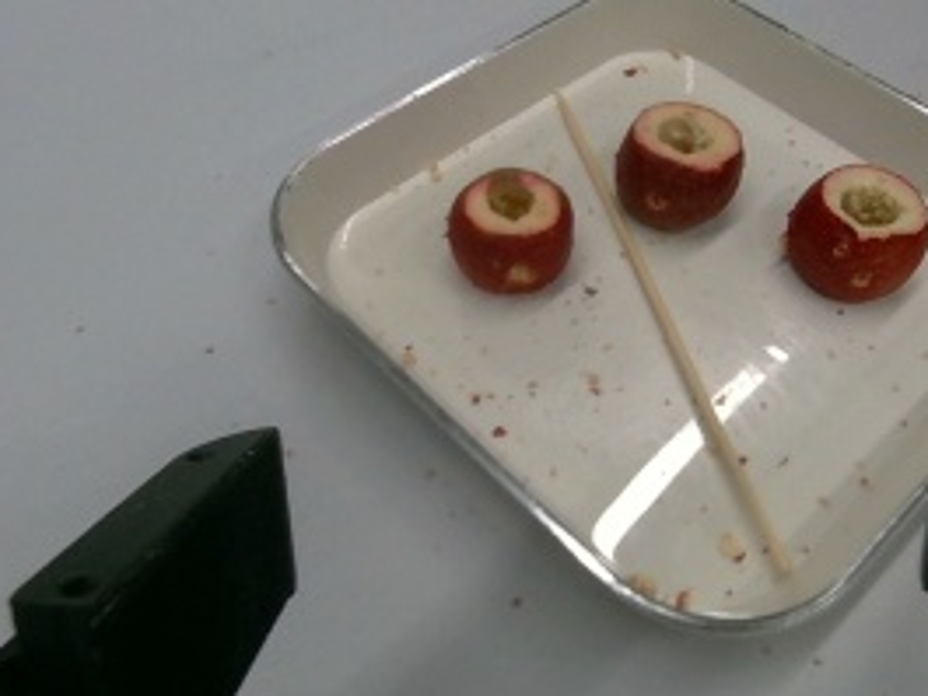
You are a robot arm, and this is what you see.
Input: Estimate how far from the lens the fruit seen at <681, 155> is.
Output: 17.6 centimetres
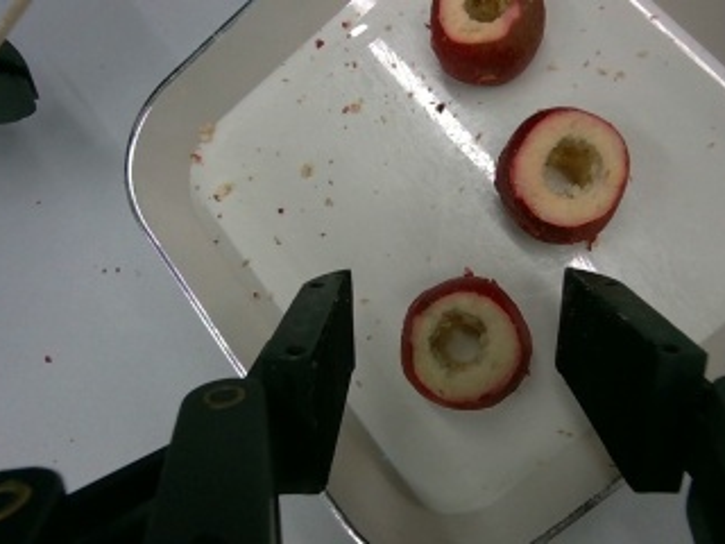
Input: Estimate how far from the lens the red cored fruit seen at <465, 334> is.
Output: 11.3 centimetres
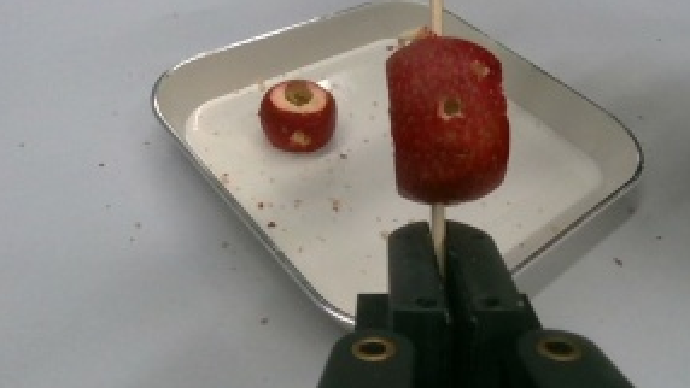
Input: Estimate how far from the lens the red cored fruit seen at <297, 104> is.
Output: 20.1 centimetres
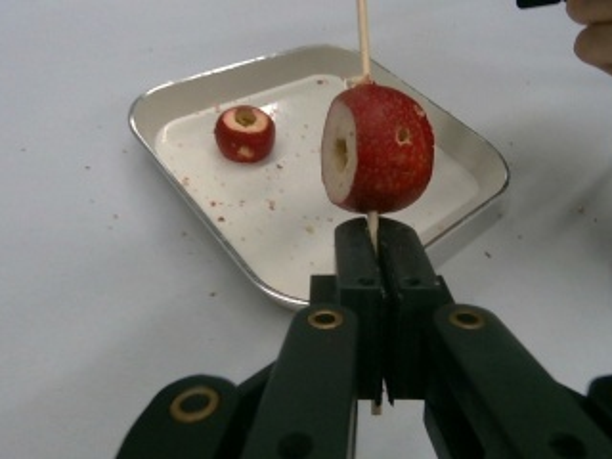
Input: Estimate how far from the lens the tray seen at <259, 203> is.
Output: 19.1 centimetres
